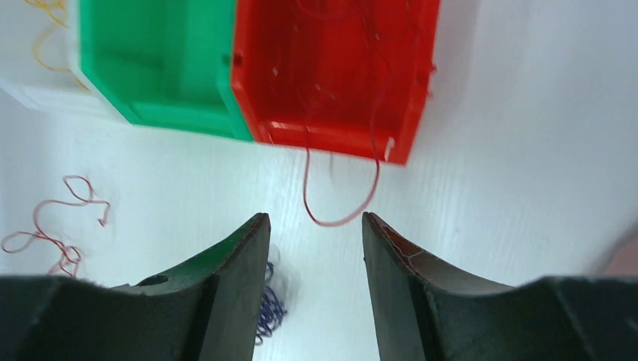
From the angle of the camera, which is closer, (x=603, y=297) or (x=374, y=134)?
(x=603, y=297)

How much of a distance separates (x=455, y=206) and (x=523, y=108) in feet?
0.288

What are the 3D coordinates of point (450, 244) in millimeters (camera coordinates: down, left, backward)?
(52, -110, -269)

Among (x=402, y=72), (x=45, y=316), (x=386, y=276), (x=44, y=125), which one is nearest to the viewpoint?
(x=45, y=316)

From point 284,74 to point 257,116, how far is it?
0.052 m

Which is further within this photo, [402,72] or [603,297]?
[402,72]

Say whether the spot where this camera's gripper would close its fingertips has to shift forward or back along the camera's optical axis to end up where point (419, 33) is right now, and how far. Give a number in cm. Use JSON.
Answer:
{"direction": "forward", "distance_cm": 3.0}

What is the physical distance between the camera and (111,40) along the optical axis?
242mm

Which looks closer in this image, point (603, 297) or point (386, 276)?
point (603, 297)

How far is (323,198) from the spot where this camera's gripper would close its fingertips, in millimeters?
140

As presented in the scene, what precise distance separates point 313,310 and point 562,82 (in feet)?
0.906

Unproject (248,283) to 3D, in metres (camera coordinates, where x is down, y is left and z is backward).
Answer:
(0.033, 0.022, -0.103)

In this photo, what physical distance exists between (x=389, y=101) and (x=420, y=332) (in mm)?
215

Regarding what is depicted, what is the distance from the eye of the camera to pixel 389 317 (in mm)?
93

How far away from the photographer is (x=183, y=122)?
0.892 ft

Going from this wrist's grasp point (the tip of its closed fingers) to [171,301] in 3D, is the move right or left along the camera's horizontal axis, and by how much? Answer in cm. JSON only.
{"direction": "left", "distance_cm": 2.2}

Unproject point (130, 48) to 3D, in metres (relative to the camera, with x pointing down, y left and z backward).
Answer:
(-0.107, 0.150, -0.259)

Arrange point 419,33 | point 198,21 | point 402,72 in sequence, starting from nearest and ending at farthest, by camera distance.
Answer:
1. point 419,33
2. point 402,72
3. point 198,21

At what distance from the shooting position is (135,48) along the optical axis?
26.5 cm

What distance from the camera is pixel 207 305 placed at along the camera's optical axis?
2.60 inches

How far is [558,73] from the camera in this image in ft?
0.755

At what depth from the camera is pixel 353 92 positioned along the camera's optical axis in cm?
26.3

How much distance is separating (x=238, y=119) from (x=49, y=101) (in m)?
0.202

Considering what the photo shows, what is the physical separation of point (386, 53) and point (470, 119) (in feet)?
0.271

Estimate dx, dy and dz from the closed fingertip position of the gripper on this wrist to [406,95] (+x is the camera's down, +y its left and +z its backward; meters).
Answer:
(-0.068, -0.055, -0.044)

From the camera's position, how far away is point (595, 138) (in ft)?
0.760

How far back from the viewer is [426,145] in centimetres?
26.1
